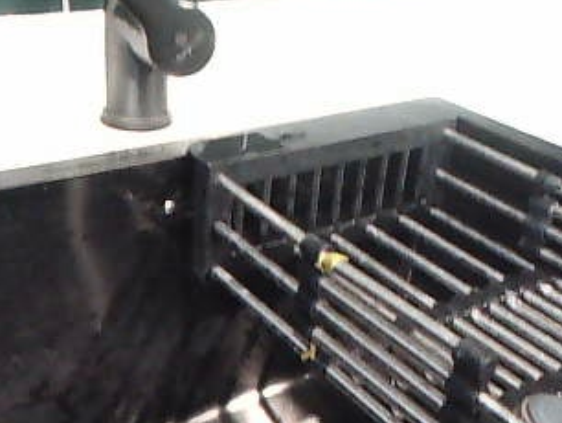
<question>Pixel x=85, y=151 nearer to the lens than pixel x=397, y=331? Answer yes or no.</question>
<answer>no</answer>
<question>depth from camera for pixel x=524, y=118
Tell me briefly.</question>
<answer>The z-distance from the camera to pixel x=524, y=118 is 62.9 centimetres.</answer>
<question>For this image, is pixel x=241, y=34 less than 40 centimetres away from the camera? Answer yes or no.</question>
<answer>no</answer>
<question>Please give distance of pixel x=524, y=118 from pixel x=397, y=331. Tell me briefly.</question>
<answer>The distance from pixel x=524, y=118 to pixel x=397, y=331 is 29.6 centimetres.</answer>
